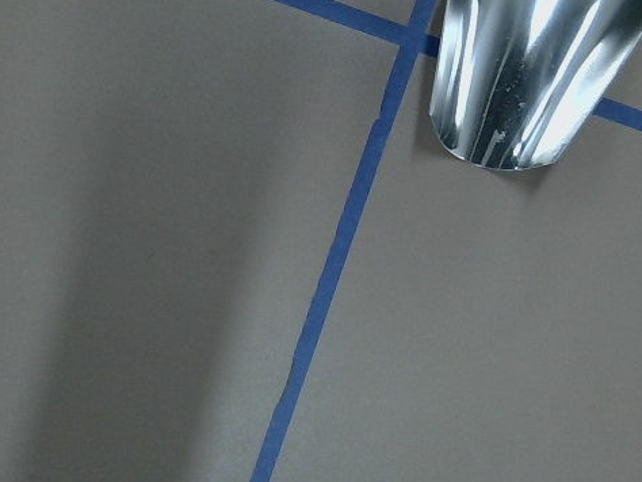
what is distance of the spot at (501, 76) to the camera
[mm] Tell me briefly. Somewhere near 303 millimetres.
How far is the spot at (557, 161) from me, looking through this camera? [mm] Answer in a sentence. I'd estimate 326 millimetres.
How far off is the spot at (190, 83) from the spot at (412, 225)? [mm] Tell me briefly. approx 137 millimetres
